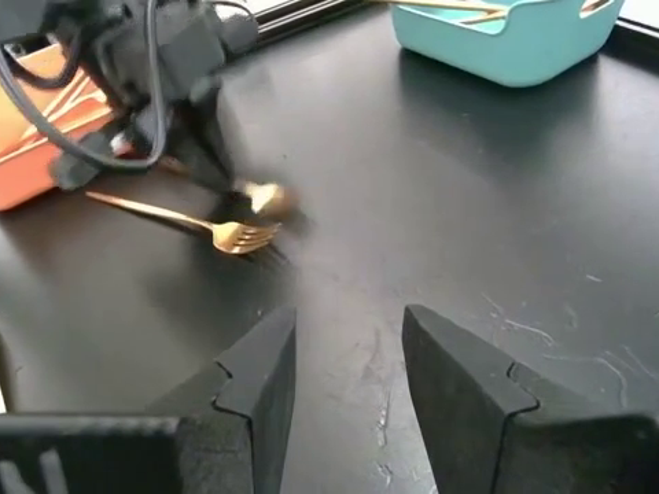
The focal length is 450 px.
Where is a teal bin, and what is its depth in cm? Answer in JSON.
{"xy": [515, 50], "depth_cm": 36.1}
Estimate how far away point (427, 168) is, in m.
0.348
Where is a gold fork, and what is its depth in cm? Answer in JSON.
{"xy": [238, 239], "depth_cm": 32.3}
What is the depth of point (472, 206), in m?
0.311
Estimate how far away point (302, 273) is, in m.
0.300
